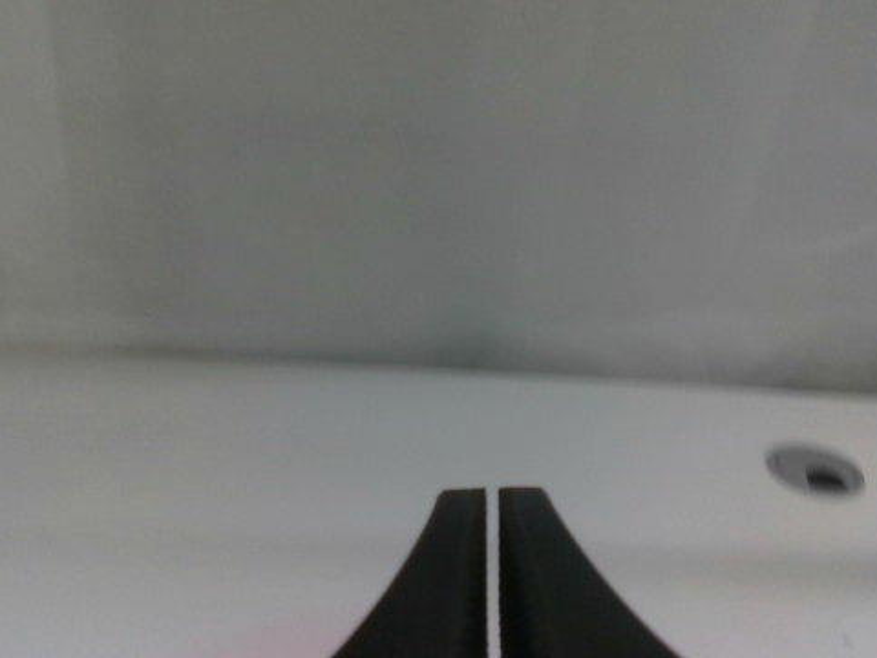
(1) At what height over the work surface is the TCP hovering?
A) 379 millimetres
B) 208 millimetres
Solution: B
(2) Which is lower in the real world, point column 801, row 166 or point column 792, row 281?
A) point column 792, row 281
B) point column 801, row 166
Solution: A
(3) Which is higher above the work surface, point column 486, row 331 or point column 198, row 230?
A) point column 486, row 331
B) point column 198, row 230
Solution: B
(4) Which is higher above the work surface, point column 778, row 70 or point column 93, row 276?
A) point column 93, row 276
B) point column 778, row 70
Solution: B
